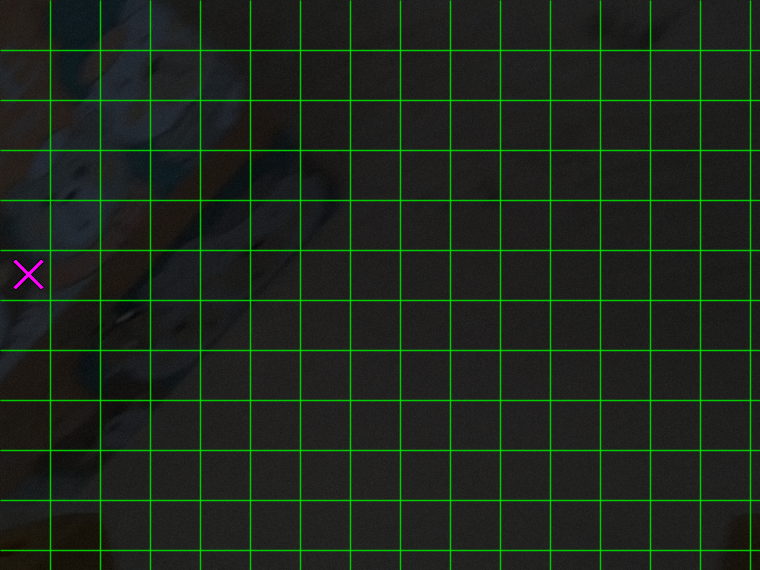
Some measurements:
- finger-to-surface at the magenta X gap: 0.18 metres.
